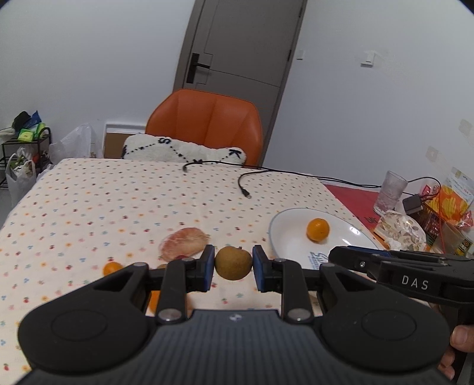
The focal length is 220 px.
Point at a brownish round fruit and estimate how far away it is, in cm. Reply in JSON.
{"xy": [233, 262], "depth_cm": 13.9}
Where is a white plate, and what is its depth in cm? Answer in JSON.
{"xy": [290, 242], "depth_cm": 33.5}
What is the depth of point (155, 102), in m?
1.476
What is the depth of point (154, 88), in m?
1.415
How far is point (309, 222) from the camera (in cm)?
37.2
